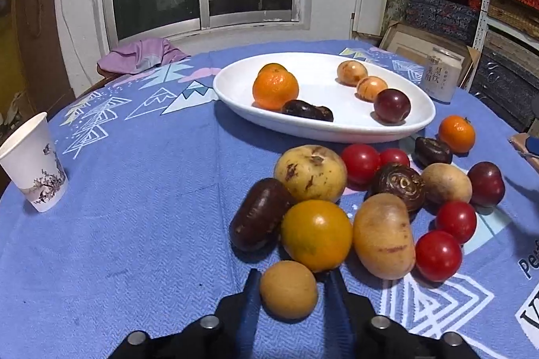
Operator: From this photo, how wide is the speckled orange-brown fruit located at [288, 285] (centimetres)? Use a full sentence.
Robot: Edge to edge, the speckled orange-brown fruit located at [288, 285] spans 2.6 centimetres.
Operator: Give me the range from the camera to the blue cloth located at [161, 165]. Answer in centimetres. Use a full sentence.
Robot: The blue cloth located at [161, 165] is at a depth of 18.8 centimetres.
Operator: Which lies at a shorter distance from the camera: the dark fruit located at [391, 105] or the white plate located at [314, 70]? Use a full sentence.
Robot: For the dark fruit located at [391, 105] versus the white plate located at [314, 70], closer to the camera is the dark fruit.
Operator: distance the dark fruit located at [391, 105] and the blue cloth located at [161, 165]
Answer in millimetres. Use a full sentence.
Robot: The actual distance between the dark fruit located at [391, 105] and the blue cloth located at [161, 165] is close to 223 millimetres.
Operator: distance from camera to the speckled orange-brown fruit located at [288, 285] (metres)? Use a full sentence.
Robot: The speckled orange-brown fruit located at [288, 285] is at a depth of 0.104 metres.
